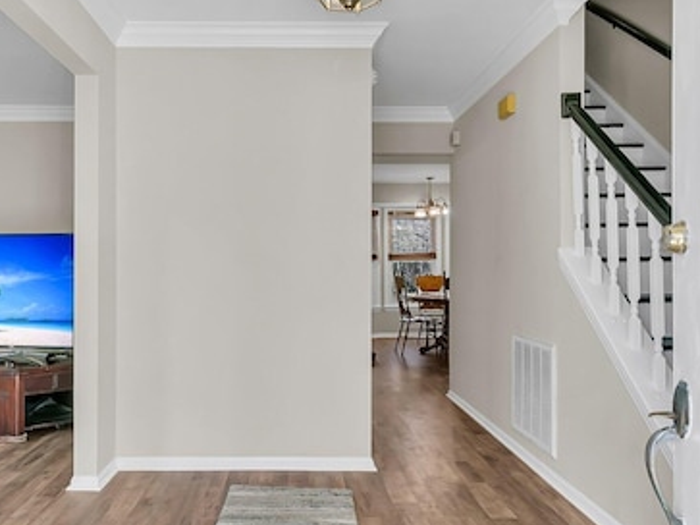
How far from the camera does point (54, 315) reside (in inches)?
197

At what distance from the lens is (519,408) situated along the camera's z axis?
13.2 feet

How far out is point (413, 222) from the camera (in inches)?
413

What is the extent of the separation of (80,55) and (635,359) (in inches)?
114

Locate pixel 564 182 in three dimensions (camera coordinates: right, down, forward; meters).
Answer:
(1.09, -0.41, 3.46)

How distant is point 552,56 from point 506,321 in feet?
5.46

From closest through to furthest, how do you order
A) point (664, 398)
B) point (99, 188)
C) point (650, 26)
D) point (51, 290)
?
point (664, 398) < point (99, 188) < point (650, 26) < point (51, 290)

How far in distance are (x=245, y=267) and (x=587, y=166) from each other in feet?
6.47

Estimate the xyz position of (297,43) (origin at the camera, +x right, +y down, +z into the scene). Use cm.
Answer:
(-31, -126, 367)

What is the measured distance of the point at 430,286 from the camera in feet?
31.0

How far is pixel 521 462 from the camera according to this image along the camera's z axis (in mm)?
3934

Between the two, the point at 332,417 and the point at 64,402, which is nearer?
the point at 332,417

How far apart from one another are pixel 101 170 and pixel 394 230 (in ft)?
24.4

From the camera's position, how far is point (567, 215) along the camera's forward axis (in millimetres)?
3449

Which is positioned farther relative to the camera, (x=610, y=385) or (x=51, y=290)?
(x=51, y=290)

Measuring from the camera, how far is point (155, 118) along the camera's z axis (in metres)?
3.60

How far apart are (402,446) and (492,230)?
161cm

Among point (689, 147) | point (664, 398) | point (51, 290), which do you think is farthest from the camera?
point (51, 290)

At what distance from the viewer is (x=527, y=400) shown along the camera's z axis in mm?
3909

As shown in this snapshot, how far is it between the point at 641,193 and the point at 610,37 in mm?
2143

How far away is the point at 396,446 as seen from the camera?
421cm

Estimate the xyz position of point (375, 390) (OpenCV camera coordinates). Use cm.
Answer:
(22, 122, 608)
